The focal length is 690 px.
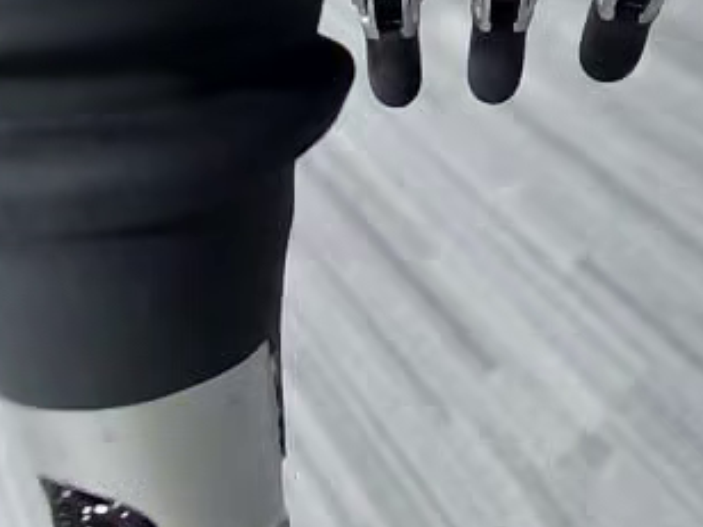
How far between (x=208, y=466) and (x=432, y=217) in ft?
2.19

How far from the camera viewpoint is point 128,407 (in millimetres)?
63

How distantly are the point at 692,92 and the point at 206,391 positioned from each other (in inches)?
24.99

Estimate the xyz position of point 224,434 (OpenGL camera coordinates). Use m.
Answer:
(-0.012, -0.017, -0.069)

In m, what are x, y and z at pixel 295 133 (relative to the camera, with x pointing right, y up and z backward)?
(-0.005, 0.012, -0.061)

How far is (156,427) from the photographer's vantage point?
6.5 cm

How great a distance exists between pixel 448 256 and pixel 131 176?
2.164ft

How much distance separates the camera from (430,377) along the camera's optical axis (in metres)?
0.68

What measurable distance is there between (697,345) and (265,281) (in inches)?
21.99

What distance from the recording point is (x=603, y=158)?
0.62m

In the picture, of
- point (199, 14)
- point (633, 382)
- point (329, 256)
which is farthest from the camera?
point (329, 256)

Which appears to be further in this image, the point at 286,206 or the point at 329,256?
the point at 329,256

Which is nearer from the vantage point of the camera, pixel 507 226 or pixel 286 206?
pixel 286 206

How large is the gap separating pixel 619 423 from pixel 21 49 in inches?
23.13

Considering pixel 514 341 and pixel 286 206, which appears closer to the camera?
pixel 286 206

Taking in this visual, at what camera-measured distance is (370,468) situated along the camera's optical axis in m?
0.70

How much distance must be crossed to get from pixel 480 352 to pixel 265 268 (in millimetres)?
608

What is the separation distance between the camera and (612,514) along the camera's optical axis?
54.7 cm

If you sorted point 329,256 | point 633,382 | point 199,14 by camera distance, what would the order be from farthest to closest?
point 329,256 → point 633,382 → point 199,14

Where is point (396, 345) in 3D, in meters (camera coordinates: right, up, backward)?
(0.048, -0.086, -0.717)

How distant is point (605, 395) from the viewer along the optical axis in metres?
0.57

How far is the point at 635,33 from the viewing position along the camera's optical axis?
0.503 ft

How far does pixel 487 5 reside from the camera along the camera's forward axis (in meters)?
0.16
